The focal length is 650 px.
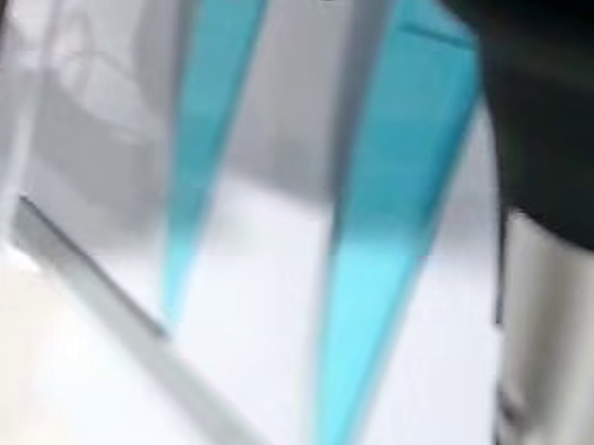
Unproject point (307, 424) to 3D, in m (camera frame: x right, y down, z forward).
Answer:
(0.003, 0.060, 0.199)

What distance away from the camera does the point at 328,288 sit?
191 millimetres

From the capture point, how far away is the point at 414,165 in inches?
6.69

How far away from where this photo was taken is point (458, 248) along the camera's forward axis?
15.9cm

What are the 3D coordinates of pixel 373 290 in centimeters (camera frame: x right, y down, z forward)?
(2.1, 1.8, 17.9)

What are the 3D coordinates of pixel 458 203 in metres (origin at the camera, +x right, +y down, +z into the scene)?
(0.040, -0.005, 0.161)

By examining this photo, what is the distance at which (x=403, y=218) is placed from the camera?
0.564 feet

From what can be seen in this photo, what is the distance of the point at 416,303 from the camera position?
0.169m

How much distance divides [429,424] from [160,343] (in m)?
0.116

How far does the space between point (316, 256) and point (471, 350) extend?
2.18 inches

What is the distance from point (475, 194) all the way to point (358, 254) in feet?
0.123

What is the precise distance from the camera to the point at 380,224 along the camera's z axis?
0.177m

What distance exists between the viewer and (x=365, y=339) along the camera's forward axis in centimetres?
18.2

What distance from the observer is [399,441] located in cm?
17.5

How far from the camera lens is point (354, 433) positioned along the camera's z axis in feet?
0.610
